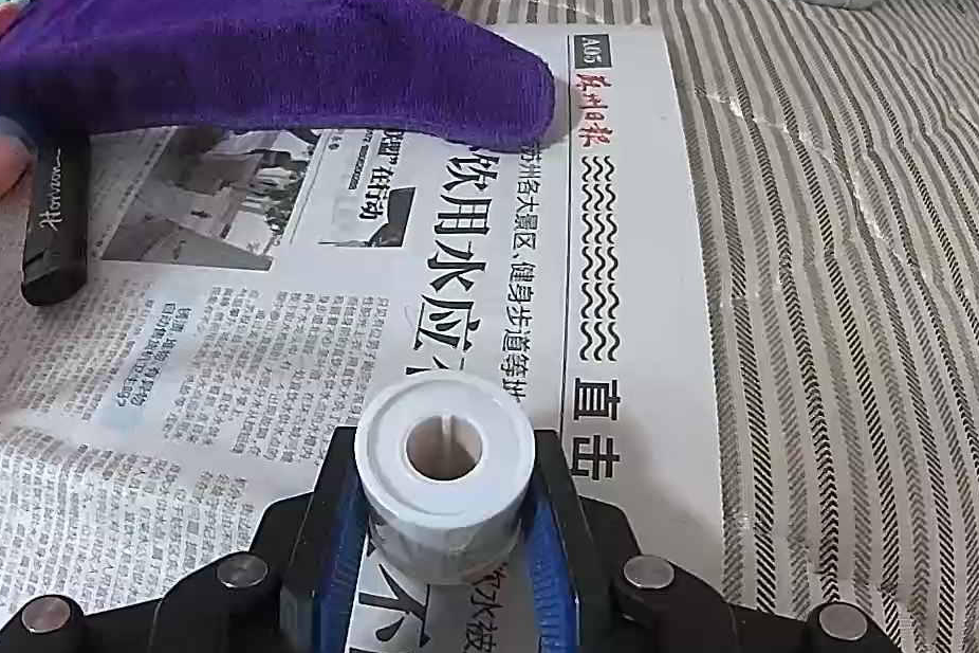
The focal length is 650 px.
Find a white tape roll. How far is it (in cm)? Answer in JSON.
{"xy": [441, 442], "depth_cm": 10.8}
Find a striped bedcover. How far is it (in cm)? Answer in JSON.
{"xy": [975, 419], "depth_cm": 12.7}
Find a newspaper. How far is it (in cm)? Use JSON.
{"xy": [89, 448], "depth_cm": 13.9}
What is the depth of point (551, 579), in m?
0.081
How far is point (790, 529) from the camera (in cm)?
11.8
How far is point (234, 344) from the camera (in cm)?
15.9
